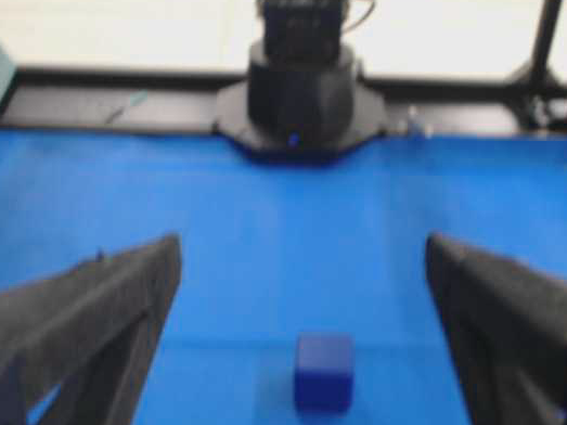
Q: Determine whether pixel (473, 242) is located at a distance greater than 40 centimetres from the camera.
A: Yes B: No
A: A
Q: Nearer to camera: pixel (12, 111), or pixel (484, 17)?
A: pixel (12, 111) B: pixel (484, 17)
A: A
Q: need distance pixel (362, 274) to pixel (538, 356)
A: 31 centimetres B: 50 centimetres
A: B
